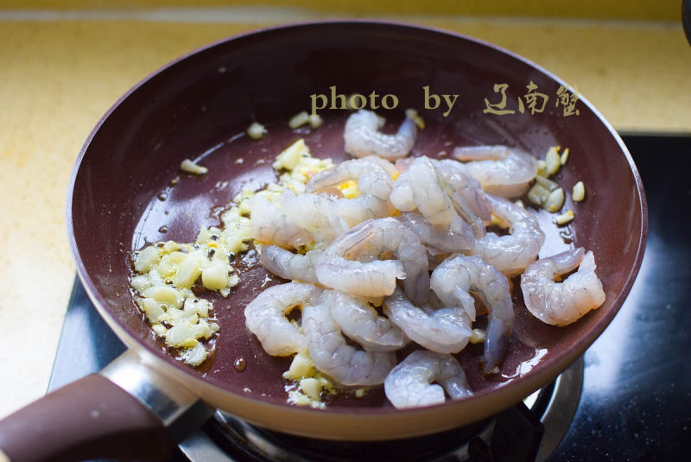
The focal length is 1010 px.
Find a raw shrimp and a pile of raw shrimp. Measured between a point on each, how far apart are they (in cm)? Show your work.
Raw shrimp: pixel (488, 290), depth ≈ 47.2 cm
Pile of raw shrimp: pixel (408, 263), depth ≈ 47.1 cm
Difference in the image plane ≈ 3.9 cm
Depth difference = 47.2 - 47.1 = 0.1 cm
Straight-line distance = √(difference in the image plane² + depth difference²) = √(3.9² + 0.1²) = 3.9 cm
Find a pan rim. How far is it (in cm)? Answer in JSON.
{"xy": [377, 412], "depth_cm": 39.6}
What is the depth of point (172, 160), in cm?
57.5
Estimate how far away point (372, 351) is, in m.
0.456
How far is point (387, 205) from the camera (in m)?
0.499
